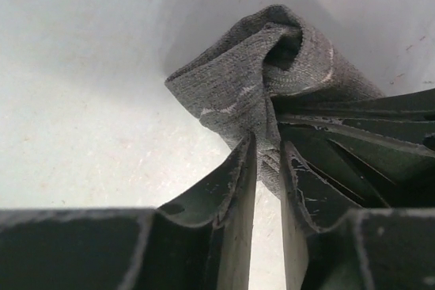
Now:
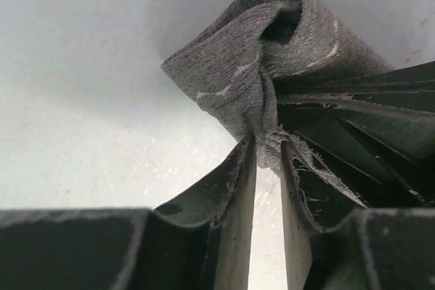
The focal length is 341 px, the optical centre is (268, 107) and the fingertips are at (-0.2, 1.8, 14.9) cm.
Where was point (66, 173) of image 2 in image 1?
[62, 184]
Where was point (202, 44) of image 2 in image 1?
[209, 65]
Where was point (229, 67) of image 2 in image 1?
[235, 88]
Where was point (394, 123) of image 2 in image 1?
[379, 148]
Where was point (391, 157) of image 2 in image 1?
[374, 178]
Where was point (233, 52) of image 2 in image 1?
[239, 74]
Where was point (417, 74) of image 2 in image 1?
[403, 104]
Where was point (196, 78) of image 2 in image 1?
[202, 97]
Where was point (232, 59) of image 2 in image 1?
[238, 80]
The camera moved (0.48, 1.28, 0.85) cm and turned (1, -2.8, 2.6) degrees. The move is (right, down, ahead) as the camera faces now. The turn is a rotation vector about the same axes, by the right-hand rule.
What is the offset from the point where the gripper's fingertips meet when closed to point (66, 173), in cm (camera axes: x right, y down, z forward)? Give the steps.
In image 1: (62, 184)
Lens distortion: small
Without the rotation = (62, 184) rotated by (-1, 2.8, -2.6) degrees = (87, 197)
Shift in y = 197 − 173 = 24 px
Pixels from centre = 197 − 107 = 90 px
Depth = (focal length × move down − pixels from centre × move ahead) ÷ shift = (341 × 1.28 − 90 × 0.85) ÷ 24 = (436.48 − 76.5) ÷ 24 = 359.98 ÷ 24 = 15.0 cm
Right of the camera = (x − centre x) × depth ÷ focal length = (66 − 268) × 15.0 ÷ 341 = -8.9 cm
Down from the camera = (y − centre y) × depth ÷ focal length = (173 − 107) × 15.0 ÷ 341 = 2.9 cm
From the fingertips = (right, down, depth) − fingertips = (-8.9, 2.9, 15.0) − (-0.2, 1.8, 14.9) = (-8.7, 1.1, 0.1) cm
Would the fingertips close on that exact spot? no
